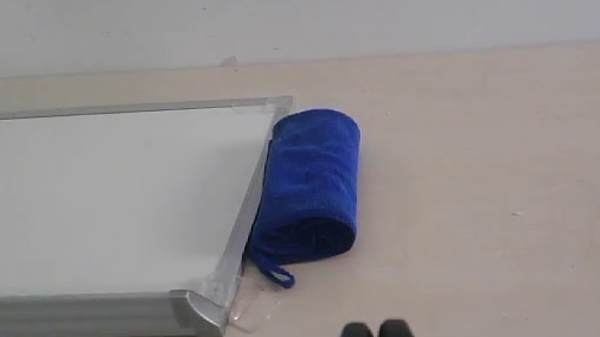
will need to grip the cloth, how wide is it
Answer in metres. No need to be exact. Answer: About 0.07 m
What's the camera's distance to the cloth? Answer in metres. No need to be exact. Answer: About 0.40 m
